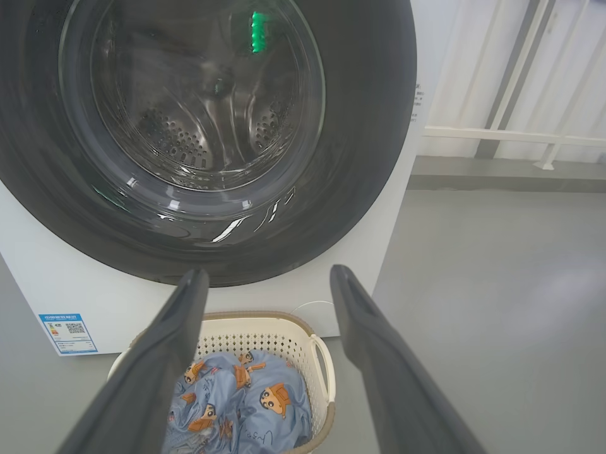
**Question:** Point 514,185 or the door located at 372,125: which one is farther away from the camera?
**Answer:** point 514,185

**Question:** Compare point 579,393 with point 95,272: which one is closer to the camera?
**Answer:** point 95,272

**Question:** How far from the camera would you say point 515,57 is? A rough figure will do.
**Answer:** 138 centimeters

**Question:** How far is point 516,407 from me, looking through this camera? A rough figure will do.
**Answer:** 59 centimeters

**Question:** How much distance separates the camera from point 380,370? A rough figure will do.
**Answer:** 7 centimeters

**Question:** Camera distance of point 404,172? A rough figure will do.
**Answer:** 48 centimeters

